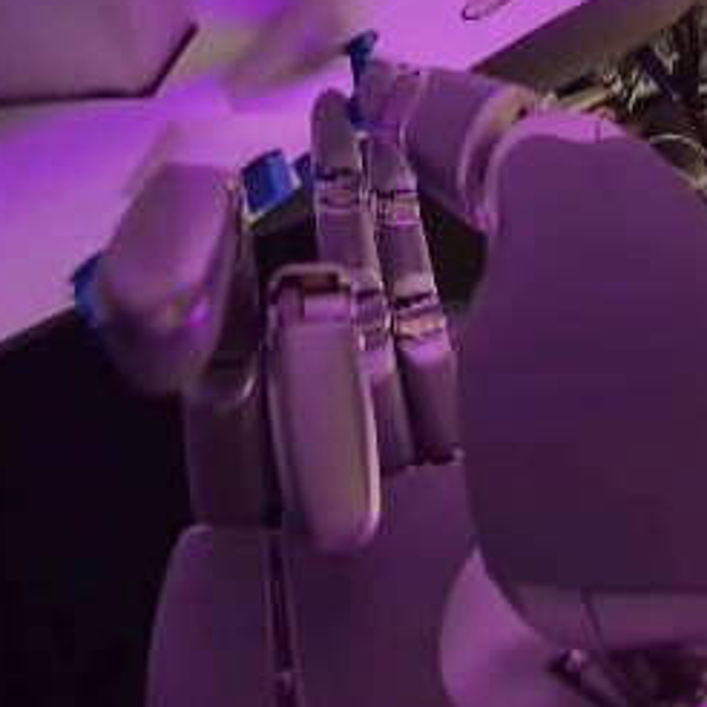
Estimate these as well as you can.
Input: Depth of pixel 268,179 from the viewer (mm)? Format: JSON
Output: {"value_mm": 173}
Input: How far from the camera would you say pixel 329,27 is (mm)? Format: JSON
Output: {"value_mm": 94}
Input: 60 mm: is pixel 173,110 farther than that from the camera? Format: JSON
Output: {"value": true}
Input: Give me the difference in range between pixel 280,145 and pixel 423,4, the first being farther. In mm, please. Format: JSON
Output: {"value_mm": 72}
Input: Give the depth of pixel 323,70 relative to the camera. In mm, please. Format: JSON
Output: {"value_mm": 120}
